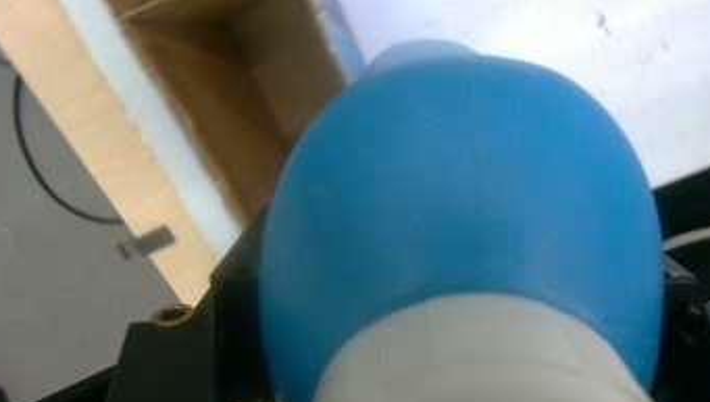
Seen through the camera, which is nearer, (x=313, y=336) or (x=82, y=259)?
(x=313, y=336)

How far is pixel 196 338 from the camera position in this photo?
0.229 ft

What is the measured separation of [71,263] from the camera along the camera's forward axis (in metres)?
1.278

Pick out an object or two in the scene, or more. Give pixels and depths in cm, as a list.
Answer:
- box [244,90]: 37.5 cm
- bottle [463,223]: 6.7 cm

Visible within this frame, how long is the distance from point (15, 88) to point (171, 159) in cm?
95.1

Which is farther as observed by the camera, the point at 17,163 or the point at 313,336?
the point at 17,163

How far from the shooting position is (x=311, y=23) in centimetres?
39.1

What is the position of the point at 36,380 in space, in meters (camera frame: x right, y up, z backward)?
(-0.980, -0.554, -1.432)

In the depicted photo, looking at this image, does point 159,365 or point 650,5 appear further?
point 650,5

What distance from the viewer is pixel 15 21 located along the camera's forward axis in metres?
0.426

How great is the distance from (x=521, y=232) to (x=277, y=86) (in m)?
0.372

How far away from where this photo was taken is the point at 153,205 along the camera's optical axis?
0.479m

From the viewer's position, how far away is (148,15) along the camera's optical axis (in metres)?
0.267

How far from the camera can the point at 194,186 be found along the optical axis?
454 millimetres

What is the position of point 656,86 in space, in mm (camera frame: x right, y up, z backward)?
(264, 100, -380)

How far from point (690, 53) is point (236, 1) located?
375 mm

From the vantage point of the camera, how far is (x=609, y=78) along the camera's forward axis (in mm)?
382

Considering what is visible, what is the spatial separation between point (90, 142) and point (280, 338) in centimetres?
46.4
